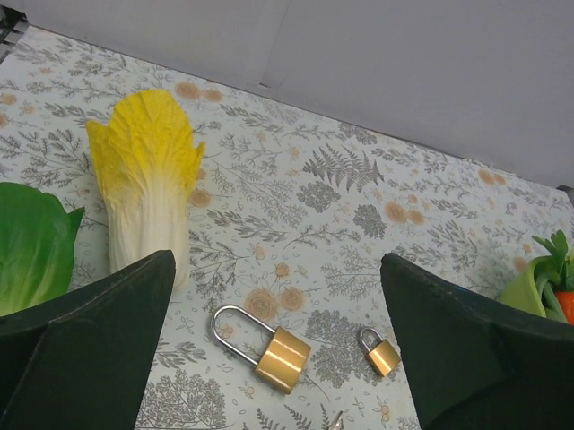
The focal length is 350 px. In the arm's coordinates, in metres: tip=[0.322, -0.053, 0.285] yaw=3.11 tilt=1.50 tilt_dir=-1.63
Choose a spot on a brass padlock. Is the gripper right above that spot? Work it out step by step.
Brass padlock: pixel (282, 363)
Spot straight below the gripper: (183, 376)
Offset right in the picture ≈ 0.096 m
Offset up in the picture ≈ 0.018 m
Picture right, in the arm's axes = (cos(yaw), sin(yaw)) = (cos(3.11), sin(3.11)) = (-1.000, 0.032)
Picture up, in the arm's axes = (-sin(yaw), cos(yaw)) = (-0.032, -1.000)
Move = offset right × picture right + offset up × picture up = 0.096 × (-1.000, 0.032) + 0.018 × (-0.032, -1.000) = (-0.097, -0.015) m
Goal = tip + move = (0.322, -0.053) + (-0.097, -0.015) = (0.225, -0.068) m
Length of the move = √((-0.097)² + (-0.015)²) = 0.098 m
Lined up (within 0.02 m)? 0.098 ≥ 0.02, so no
